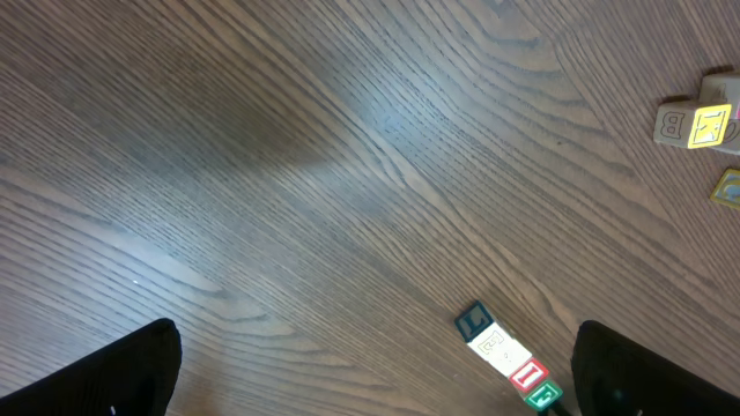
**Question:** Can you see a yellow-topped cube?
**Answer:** Yep

